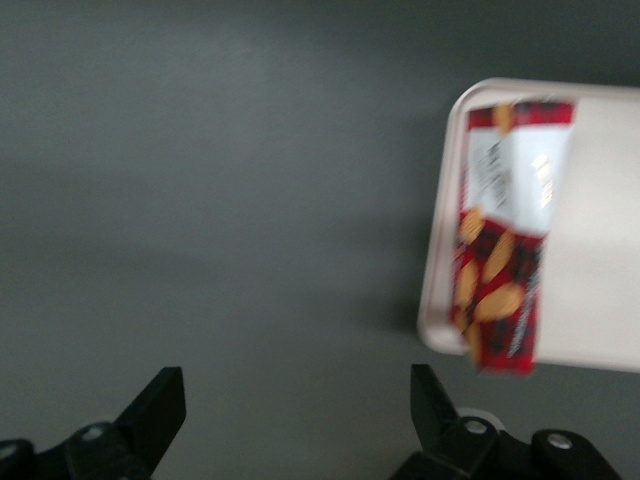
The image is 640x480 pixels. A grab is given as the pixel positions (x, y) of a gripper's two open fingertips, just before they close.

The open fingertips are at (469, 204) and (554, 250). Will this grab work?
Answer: Yes

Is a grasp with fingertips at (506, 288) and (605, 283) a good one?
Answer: No

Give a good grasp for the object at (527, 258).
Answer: [[456, 282], [554, 281]]

